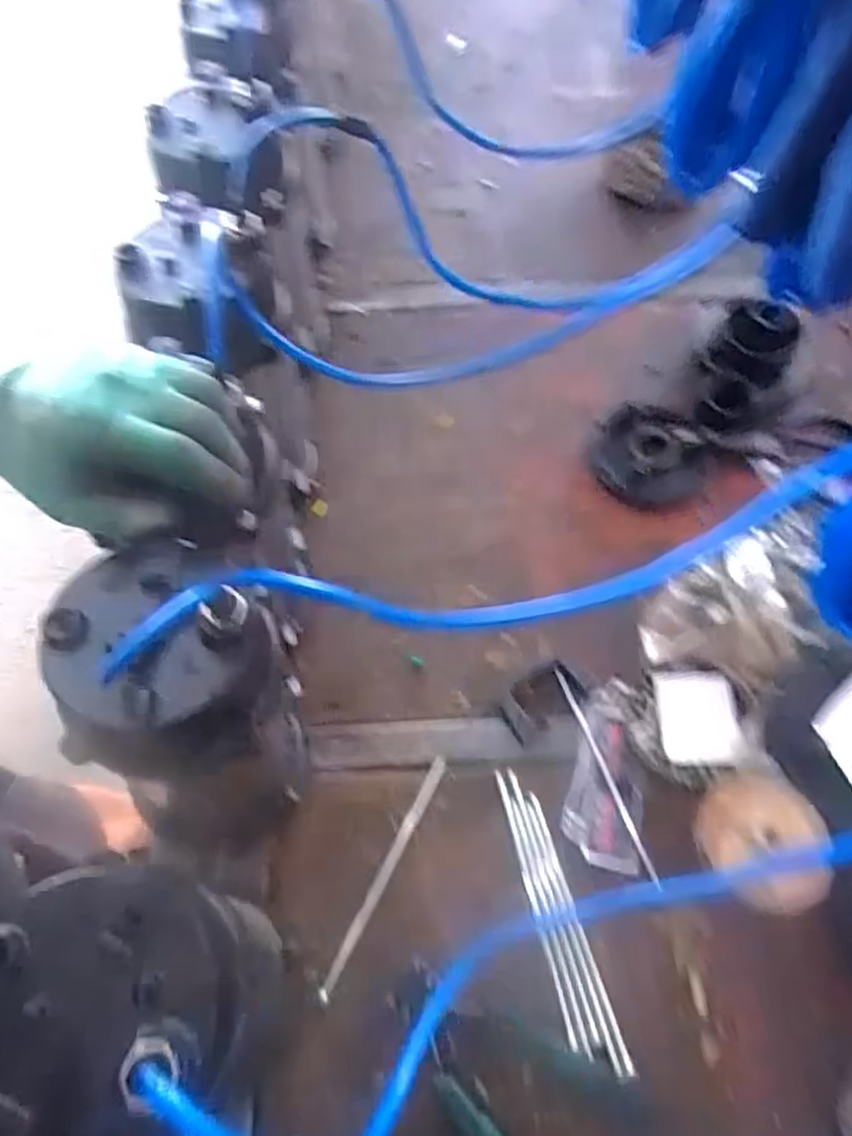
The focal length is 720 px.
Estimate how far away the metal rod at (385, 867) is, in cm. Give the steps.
Opposite edges: (444, 758), (319, 1001)
Real span ≈ 21.0 cm
Span in pixels = √((444 − 319)² + (1001 − 758)²) = 273 px
Depth = focal length × real span ÷ span in pixels = 720 × 21.0 ÷ 273 = 55.4 cm
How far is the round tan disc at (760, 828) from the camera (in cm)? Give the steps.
Opposite edges: (759, 769), (760, 911)
Real span ≈ 10.5 cm
Span in pixels = √((760 − 759)² + (911 − 769)²) = 142 px
Depth = focal length × real span ÷ span in pixels = 720 × 10.5 ÷ 142 = 53.2 cm
